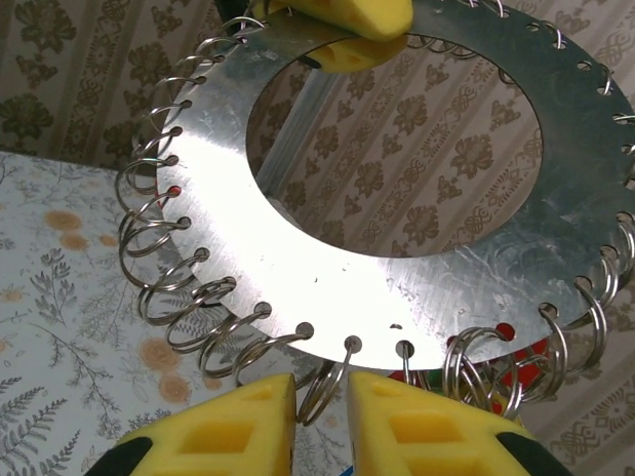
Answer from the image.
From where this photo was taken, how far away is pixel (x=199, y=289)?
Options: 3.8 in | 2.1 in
3.8 in
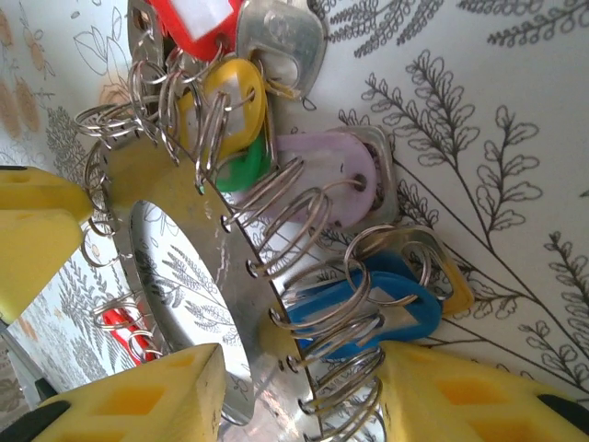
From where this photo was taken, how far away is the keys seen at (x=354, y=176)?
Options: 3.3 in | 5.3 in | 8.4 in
3.3 in
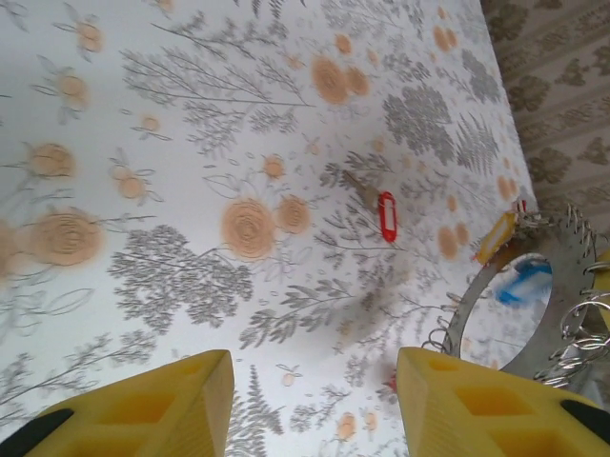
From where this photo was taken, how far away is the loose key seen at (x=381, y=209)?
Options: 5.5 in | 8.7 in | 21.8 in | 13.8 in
13.8 in
